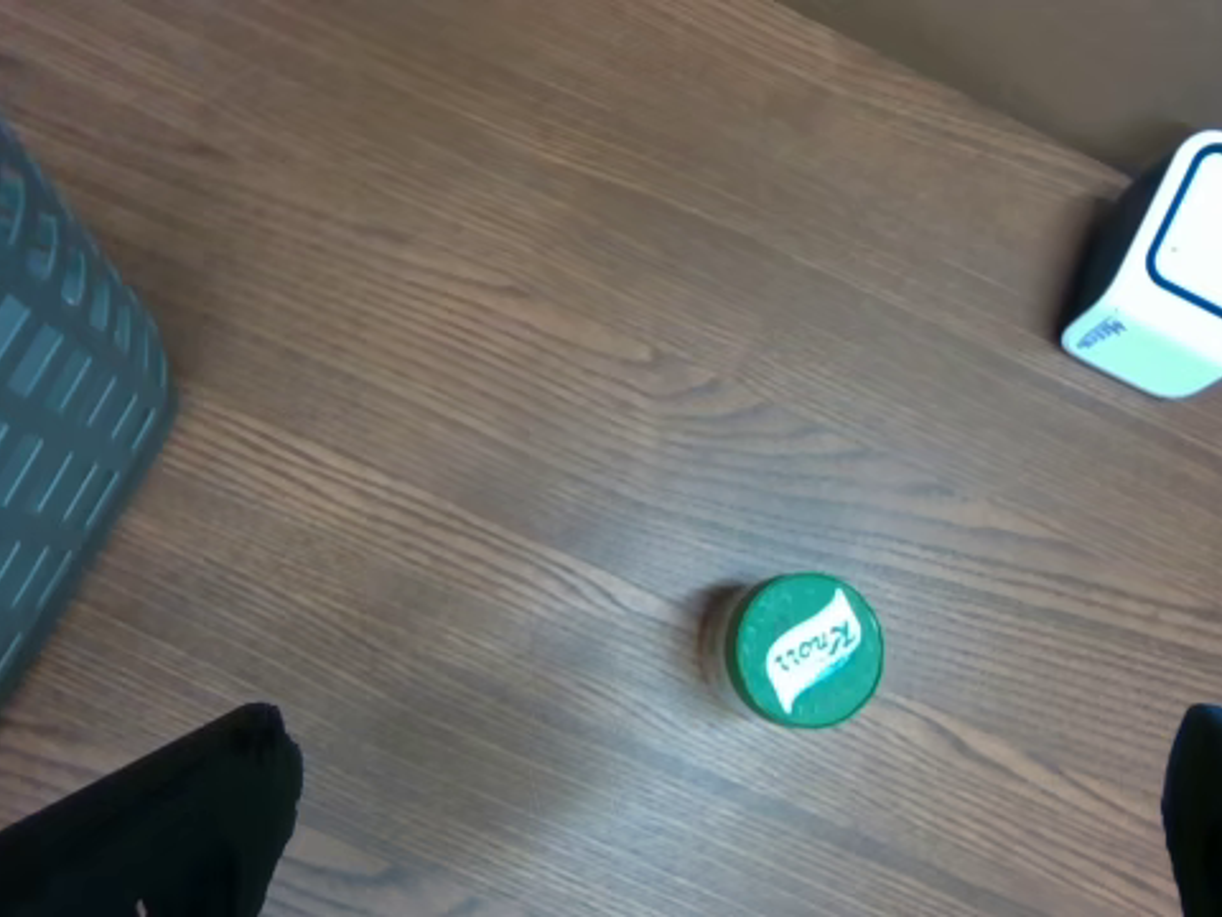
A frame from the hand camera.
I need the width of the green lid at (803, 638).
Around 6.7 centimetres.
